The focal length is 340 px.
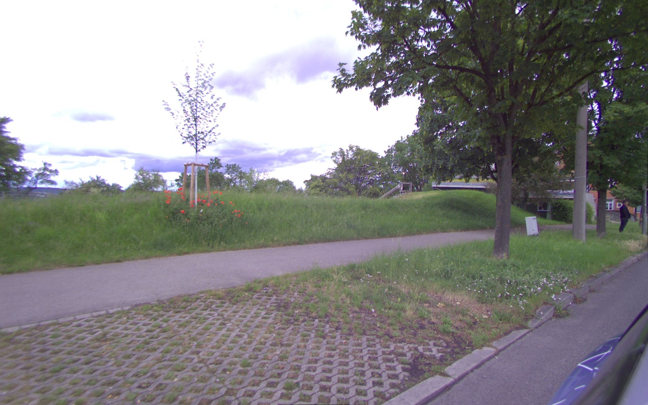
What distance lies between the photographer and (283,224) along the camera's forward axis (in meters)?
10.5

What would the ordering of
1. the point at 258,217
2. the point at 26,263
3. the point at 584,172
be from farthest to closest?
the point at 584,172, the point at 258,217, the point at 26,263

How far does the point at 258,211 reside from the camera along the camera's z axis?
1066cm

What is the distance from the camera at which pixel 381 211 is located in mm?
14788

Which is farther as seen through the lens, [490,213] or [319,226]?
[490,213]

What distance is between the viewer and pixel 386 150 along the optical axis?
78355 millimetres

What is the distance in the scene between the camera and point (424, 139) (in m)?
18.6

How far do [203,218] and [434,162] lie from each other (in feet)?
44.4

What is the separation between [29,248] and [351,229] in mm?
8391

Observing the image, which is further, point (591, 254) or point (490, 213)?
point (490, 213)

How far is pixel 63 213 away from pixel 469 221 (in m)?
16.3

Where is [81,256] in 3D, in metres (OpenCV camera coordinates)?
(-4.58, 1.07, 6.44)

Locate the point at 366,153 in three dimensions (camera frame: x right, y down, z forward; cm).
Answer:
(943, -888, 6816)

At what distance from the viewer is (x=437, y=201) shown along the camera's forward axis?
20347 millimetres

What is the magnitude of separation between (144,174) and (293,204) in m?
44.1

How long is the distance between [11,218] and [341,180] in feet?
203

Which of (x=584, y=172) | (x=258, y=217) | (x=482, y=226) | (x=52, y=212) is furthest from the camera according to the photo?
(x=482, y=226)

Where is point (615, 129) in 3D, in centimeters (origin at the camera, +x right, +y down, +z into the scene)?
(1097, -248, 1245)

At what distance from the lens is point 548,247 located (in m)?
9.12

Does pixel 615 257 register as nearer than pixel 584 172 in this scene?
Yes

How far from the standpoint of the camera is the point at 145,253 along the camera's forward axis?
7105mm

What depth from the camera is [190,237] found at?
8382 mm

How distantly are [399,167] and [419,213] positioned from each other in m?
62.6
